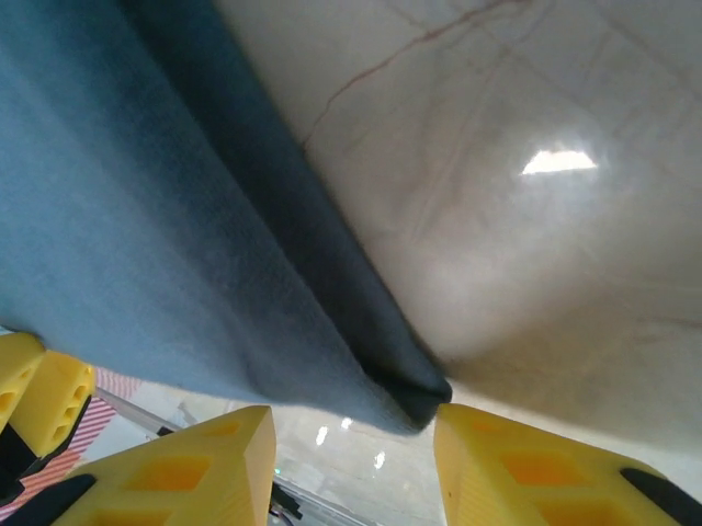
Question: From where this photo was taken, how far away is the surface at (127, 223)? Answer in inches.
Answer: Close to 3.4 inches.

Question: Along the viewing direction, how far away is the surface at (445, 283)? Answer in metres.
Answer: Estimated at 0.073 metres.

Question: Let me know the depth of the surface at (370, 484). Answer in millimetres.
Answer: The depth is 203 millimetres.

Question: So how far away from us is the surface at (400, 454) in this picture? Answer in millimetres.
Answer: 149 millimetres or so.

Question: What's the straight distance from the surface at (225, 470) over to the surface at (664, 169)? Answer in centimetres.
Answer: It comes to 6.8 centimetres.

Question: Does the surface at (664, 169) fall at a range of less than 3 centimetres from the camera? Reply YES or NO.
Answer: NO

